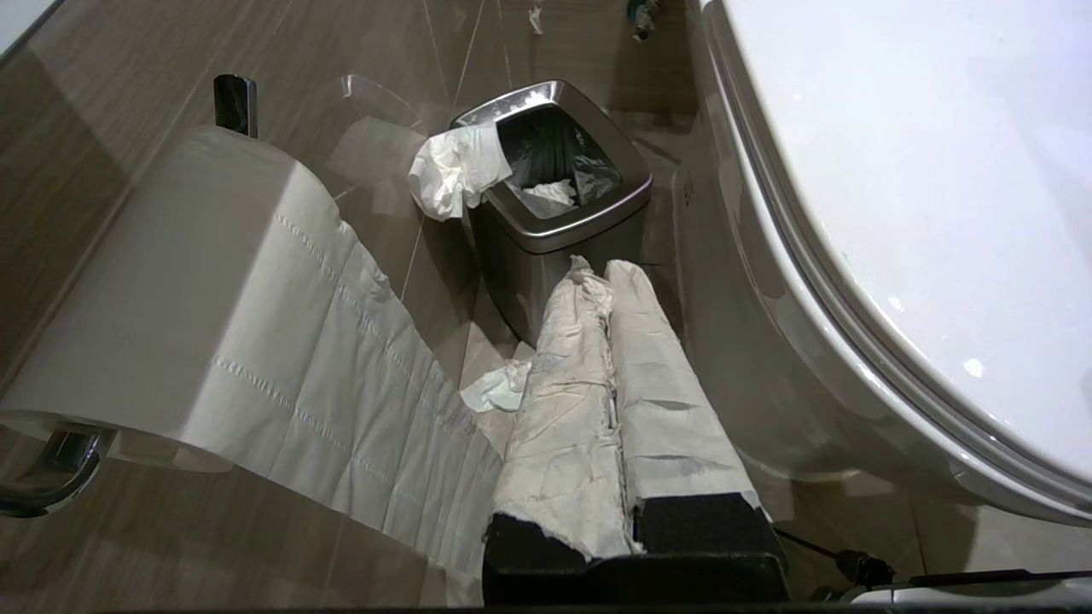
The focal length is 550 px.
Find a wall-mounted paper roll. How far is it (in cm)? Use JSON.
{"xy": [233, 346], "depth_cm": 16.3}
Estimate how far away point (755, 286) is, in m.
0.44
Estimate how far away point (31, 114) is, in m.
0.18
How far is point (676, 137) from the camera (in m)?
1.07
